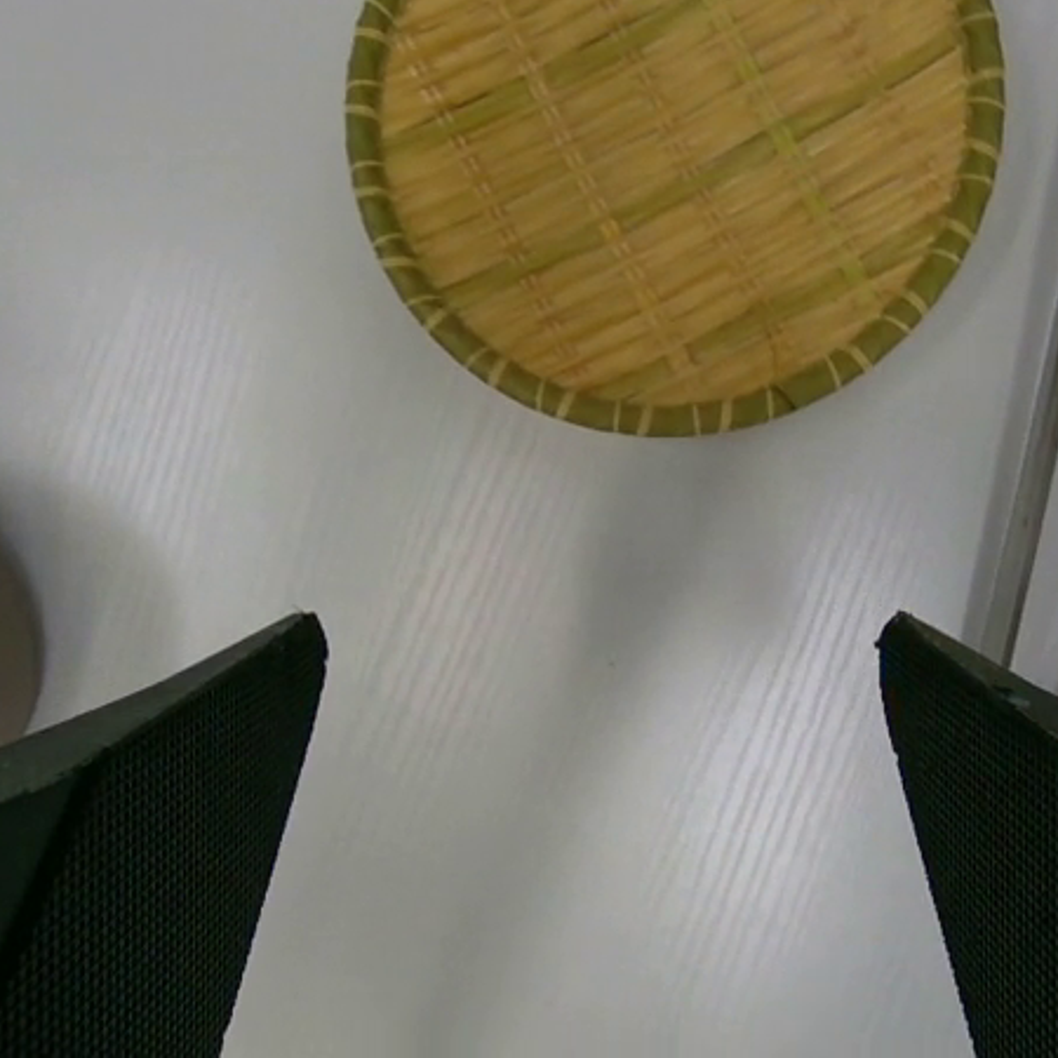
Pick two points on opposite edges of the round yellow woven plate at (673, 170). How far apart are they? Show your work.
Actual span ≈ 17.2 cm
Edge pixels: (356, 182), (990, 182)
Apparent span = 990 - 356 = 634 px
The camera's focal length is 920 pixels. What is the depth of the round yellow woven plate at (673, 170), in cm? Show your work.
Distance from the camera = focal length × actual span / apparent span = 920 × 17.2 / 634 = 25.0 cm
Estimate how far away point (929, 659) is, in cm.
12.7
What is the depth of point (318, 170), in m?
0.28
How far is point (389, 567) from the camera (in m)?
0.28
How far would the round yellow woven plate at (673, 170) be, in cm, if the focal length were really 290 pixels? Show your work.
Distance from the camera = focal length × actual span / apparent span = 290 × 17.2 / 634 = 7.9 cm
